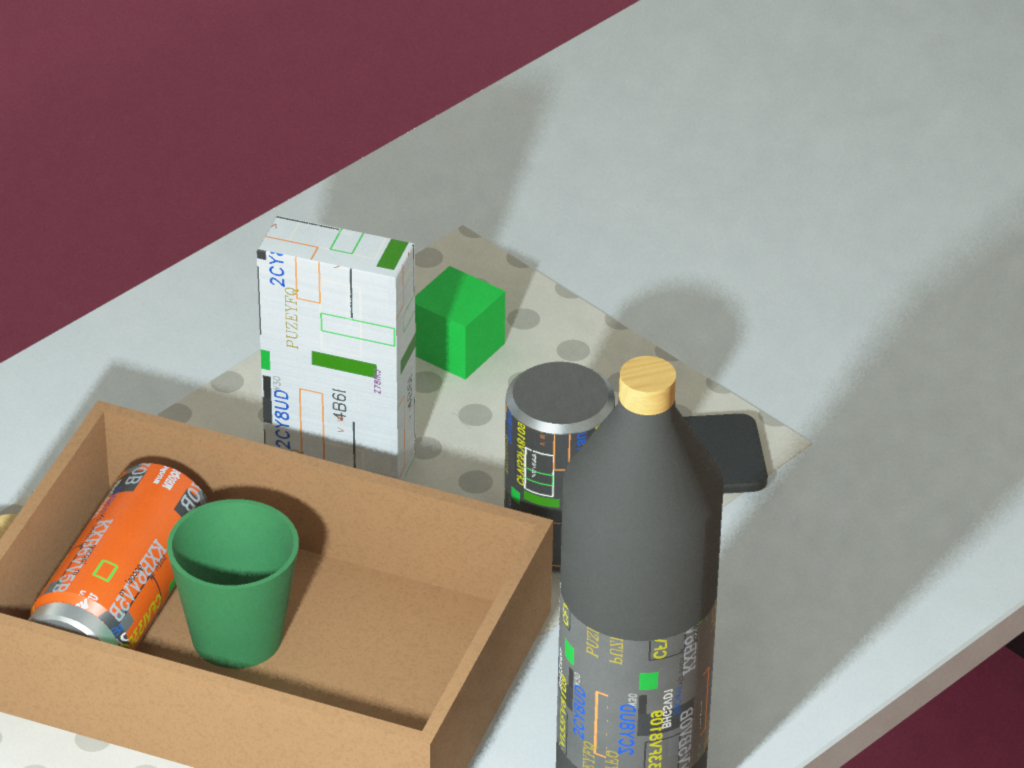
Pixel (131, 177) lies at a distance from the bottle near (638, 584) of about 2.02 metres.
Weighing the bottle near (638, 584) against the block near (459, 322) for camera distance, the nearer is the bottle.
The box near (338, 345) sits 2.47 metres from the camera.
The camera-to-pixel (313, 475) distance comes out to 2.44 metres.
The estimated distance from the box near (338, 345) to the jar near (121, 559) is 0.20 metres.
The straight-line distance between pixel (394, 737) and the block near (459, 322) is 0.40 metres.
